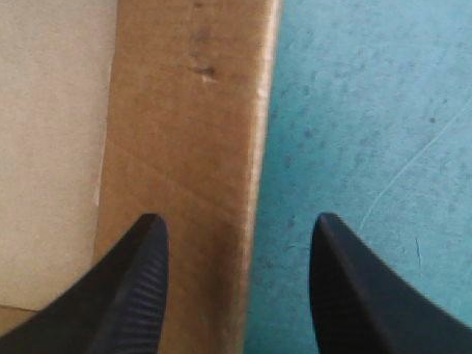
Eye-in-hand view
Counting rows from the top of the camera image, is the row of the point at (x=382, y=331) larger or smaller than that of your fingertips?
larger
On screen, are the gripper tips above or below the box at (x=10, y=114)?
below
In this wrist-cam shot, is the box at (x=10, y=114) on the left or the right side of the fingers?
left
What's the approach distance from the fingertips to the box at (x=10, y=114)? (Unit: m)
0.106 m
